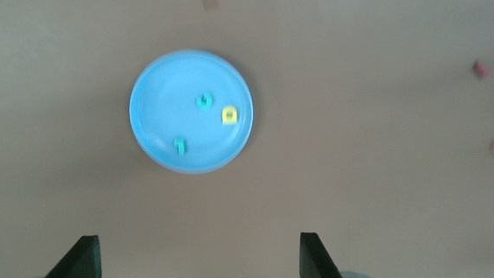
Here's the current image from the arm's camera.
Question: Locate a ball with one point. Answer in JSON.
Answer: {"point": null}

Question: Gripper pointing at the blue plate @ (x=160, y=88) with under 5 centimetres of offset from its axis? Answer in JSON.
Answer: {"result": false}

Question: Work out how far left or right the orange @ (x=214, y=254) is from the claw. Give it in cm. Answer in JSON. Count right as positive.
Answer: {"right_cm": null}

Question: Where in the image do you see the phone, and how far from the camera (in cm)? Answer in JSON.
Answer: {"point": null, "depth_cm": null}

